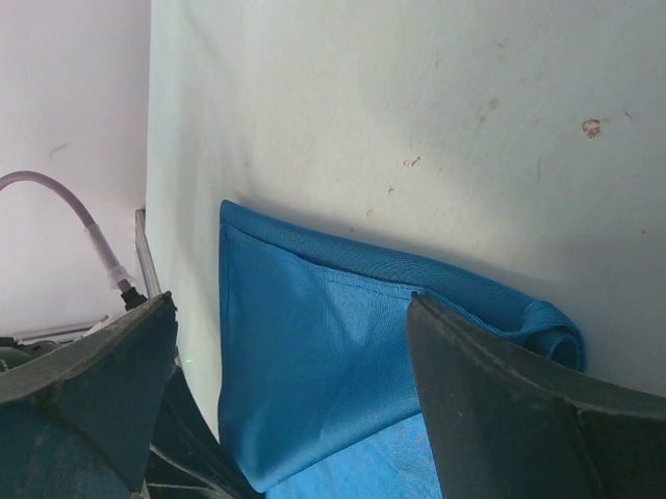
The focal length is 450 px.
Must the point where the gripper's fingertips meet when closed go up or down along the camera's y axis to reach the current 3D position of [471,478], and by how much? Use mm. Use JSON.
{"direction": "down", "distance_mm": 32}

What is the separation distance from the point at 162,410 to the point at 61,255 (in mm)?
589

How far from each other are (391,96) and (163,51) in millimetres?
390

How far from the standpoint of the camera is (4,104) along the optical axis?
54.7 centimetres

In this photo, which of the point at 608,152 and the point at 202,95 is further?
the point at 202,95

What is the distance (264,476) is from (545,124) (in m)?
0.27

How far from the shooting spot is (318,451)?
23.3 cm

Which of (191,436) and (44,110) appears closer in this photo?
(191,436)

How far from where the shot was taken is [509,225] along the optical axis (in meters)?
0.12

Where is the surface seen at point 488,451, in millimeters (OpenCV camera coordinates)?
(30, 40, 91)

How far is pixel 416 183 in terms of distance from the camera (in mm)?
150

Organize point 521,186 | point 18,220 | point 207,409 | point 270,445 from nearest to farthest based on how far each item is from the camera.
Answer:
point 521,186, point 270,445, point 207,409, point 18,220

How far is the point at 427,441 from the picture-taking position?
0.16 meters

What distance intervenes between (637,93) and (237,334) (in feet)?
0.86

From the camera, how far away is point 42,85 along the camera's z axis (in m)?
0.55

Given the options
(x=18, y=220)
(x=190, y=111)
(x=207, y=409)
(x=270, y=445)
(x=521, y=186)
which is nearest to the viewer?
(x=521, y=186)

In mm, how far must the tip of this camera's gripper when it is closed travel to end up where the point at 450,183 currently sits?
62

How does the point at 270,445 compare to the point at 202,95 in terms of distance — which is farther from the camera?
the point at 202,95

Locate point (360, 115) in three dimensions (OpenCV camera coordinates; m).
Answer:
(0.010, -0.051, 0.173)

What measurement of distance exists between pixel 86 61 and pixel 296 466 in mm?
566

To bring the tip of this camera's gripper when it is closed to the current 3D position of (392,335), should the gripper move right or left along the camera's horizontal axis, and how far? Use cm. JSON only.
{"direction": "right", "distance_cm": 3.7}

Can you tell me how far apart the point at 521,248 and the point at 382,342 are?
7.7 centimetres

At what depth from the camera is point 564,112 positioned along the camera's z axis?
0.348ft

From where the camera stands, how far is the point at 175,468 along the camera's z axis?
302 mm

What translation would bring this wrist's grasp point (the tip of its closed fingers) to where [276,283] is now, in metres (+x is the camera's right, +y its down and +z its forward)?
(-0.018, 0.002, 0.104)

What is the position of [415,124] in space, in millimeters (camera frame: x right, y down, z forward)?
(26, -40, 148)

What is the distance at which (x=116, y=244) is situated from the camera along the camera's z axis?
783 millimetres
